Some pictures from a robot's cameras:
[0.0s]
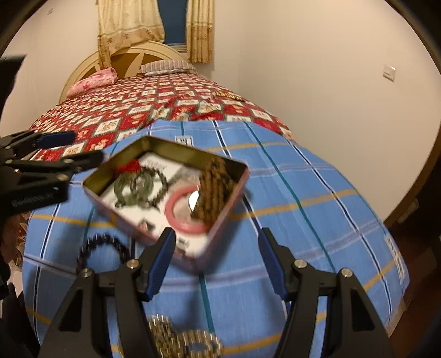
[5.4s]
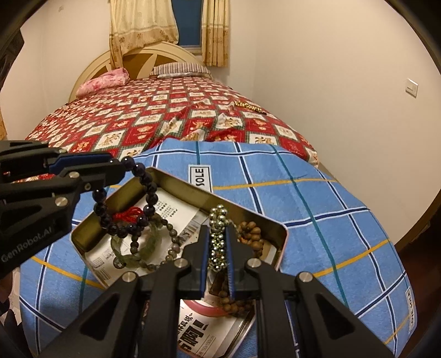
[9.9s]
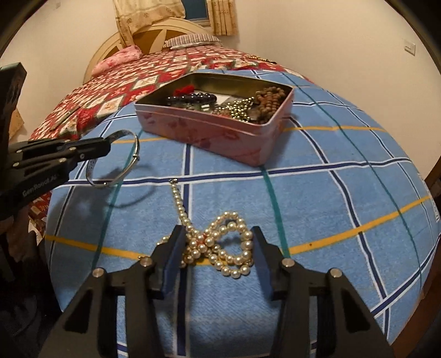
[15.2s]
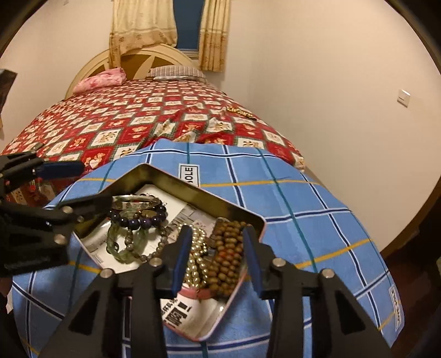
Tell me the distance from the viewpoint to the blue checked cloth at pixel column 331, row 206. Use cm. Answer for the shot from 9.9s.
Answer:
12.7
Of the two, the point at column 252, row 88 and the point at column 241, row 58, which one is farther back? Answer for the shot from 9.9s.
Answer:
point at column 241, row 58
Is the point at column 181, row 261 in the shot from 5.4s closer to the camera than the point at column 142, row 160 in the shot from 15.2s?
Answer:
yes
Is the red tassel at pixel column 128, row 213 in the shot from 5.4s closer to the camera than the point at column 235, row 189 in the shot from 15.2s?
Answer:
yes
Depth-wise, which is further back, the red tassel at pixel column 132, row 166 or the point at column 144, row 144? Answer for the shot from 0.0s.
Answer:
point at column 144, row 144
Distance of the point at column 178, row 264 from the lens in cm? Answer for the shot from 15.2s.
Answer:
8.0
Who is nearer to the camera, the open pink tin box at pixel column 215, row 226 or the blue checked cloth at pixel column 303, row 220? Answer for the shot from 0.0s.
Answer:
open pink tin box
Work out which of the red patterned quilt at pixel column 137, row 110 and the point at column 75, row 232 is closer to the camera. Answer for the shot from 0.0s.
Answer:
point at column 75, row 232
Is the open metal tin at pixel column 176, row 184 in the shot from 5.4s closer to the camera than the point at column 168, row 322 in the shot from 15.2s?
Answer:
no
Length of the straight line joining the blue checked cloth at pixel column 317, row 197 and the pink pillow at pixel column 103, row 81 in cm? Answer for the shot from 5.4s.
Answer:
192.4
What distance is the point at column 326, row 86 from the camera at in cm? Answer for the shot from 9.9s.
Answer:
102.4
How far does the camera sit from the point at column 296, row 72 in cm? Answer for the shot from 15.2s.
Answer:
115.8
